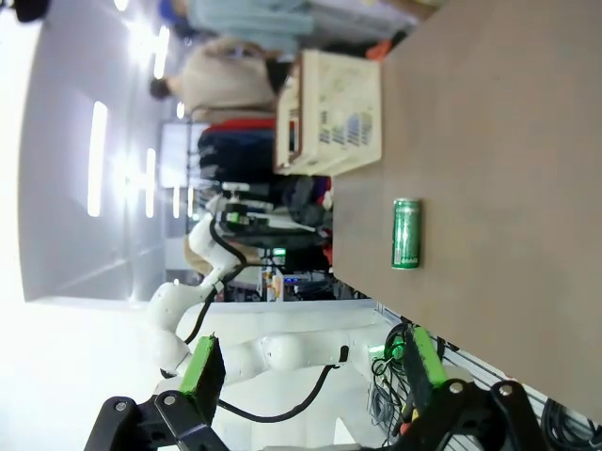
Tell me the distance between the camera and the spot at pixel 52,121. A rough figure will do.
Roughly 1.7 m from the viewpoint.
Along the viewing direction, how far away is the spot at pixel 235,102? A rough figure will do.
Depth: 2.0 m.
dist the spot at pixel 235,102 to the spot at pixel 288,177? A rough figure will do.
About 0.7 m.
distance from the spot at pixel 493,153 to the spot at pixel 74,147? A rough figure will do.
Straight line: 2.6 m.
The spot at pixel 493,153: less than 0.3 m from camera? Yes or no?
No
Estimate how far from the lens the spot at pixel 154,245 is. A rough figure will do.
The spot at pixel 154,245 sits about 3.7 m away.
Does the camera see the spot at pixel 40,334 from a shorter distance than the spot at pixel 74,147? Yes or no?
Yes
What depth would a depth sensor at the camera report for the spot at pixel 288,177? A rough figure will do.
Roughly 1.8 m from the viewpoint.
